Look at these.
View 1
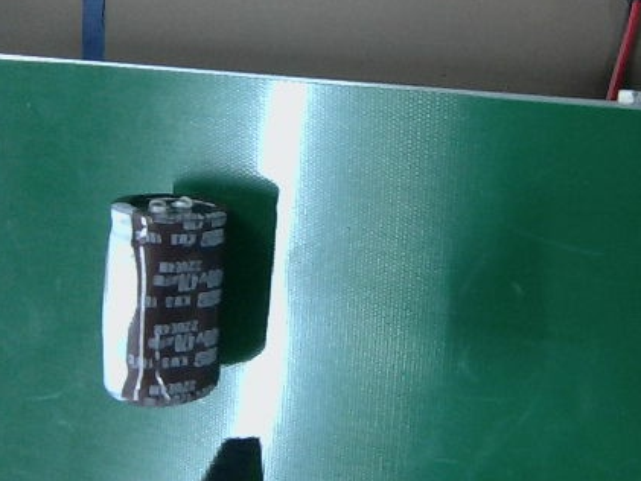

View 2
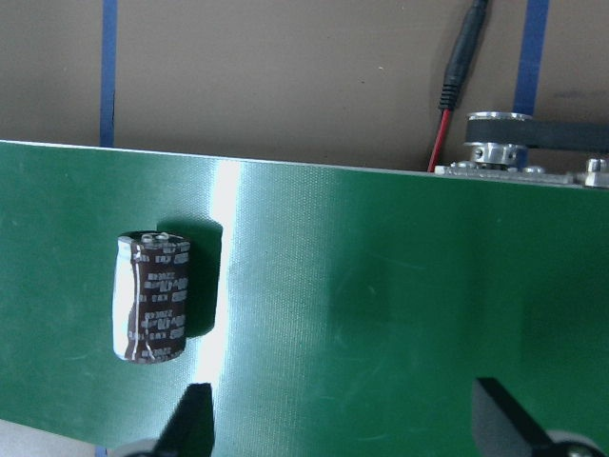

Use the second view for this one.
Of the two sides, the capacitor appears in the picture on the left.
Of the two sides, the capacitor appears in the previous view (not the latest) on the left.
